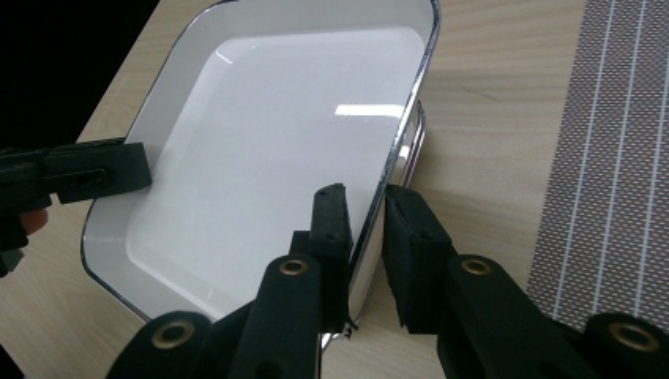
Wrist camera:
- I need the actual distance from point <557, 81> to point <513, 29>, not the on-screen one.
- 48 mm.
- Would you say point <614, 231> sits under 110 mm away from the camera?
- No.
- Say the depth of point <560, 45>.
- 192 mm.
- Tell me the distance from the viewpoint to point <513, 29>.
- 209 mm.
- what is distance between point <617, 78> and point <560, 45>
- 36 mm.
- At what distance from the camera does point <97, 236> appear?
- 178 mm.
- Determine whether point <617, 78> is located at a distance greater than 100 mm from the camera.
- Yes.
